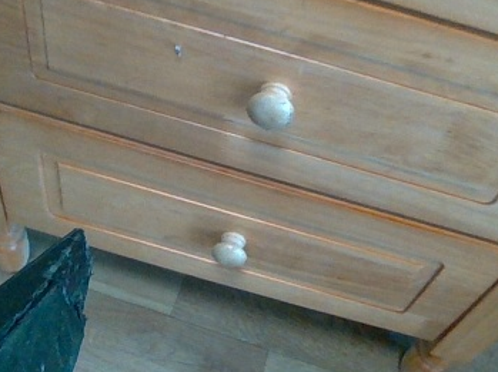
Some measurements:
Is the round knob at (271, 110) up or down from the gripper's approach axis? Down.
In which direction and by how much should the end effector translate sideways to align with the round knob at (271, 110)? Left 0.7 centimetres.
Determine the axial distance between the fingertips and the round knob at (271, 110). 18.8 centimetres.
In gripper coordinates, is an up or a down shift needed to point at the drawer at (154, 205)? Down.
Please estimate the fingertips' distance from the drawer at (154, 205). 33.1 centimetres.
